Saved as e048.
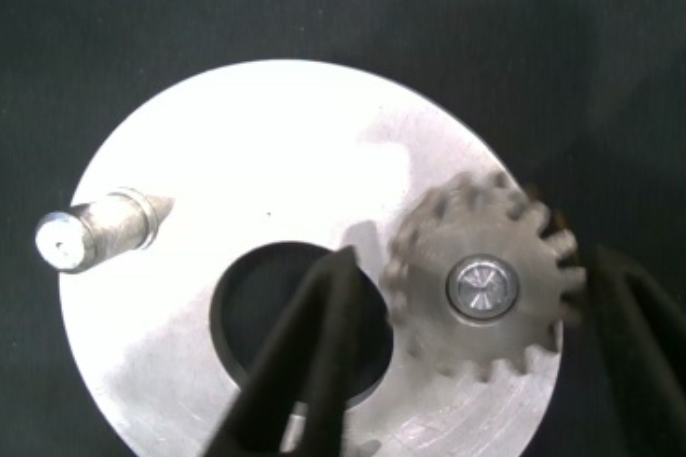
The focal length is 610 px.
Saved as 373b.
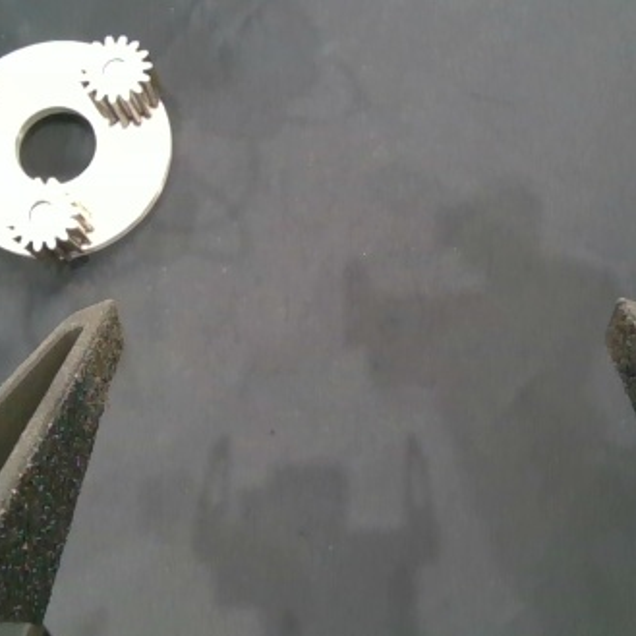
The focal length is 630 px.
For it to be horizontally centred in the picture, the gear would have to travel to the right.
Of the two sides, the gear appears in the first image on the right.
